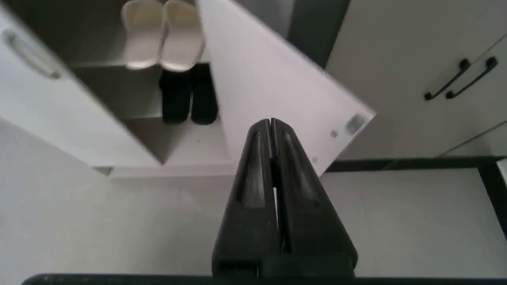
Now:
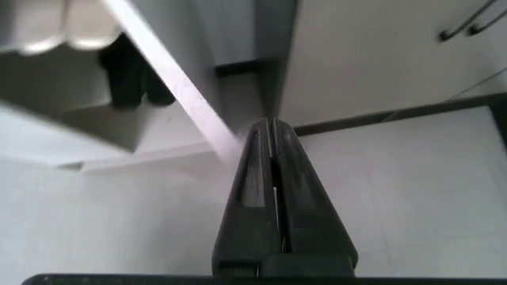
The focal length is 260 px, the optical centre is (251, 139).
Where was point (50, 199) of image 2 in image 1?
[76, 199]
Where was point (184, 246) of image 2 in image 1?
[190, 261]
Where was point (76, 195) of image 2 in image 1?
[100, 198]
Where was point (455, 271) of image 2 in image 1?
out of view
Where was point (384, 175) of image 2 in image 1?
[382, 218]
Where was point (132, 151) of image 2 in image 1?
[162, 163]
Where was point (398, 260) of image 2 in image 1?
out of view
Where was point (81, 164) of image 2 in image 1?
[111, 169]
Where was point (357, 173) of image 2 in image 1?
[358, 213]
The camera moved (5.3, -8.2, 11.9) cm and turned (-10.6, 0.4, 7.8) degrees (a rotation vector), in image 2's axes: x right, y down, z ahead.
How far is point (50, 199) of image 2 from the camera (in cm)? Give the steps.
In image 1: (76, 199)
Lens distortion: small
With the camera's turn undone = (76, 199) rotated by (10.6, -0.4, -7.8) degrees = (85, 173)
Parallax in x = 85 - 50 = 35 px
Pixels from centre = 85 - 251 = -166 px
Depth = (focal length * move right - pixels from centre * move ahead) / parallax = (260 * 5.3 - (-166) * 11.9) / 35 = (1378 - (-1975.4)) / 35 = 3353.4 / 35 = 95.8 cm
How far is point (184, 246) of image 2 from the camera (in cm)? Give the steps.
In image 1: (190, 261)
Lens distortion: small
With the camera's turn undone = (190, 261) rotated by (10.6, -0.4, -7.8) degrees = (205, 213)
Parallax in y = 213 - 246 = -33 px
Pixels from centre = 213 - 139 = 74 px
Depth = (focal length * move down - pixels from centre * move ahead) / parallax = (260 * (-8.2) - 74 * 11.9) / (-33) = (-2132 - 880.6) / (-33) = -3012.6 / (-33) = 91.3 cm
